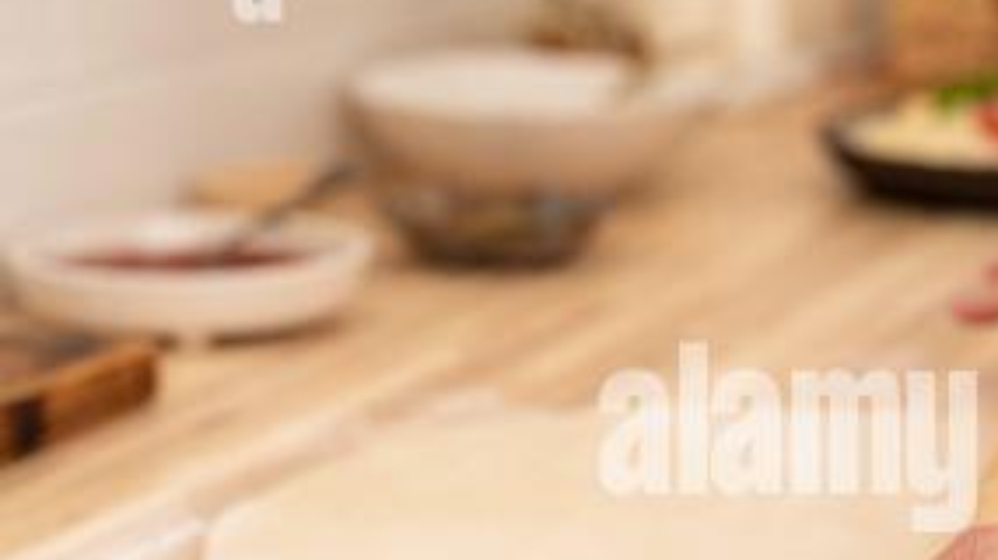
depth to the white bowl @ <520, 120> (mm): 2169
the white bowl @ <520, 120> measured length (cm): 18
